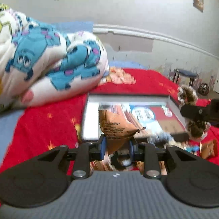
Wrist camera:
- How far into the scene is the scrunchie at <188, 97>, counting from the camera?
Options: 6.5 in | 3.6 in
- 6.5 in
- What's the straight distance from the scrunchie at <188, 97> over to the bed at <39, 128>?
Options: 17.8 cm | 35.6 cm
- 35.6 cm
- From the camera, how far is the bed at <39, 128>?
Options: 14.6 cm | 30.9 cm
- 30.9 cm
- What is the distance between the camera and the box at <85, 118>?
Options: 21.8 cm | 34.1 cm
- 34.1 cm
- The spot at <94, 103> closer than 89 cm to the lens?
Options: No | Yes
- Yes
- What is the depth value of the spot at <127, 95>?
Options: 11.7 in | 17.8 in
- 17.8 in
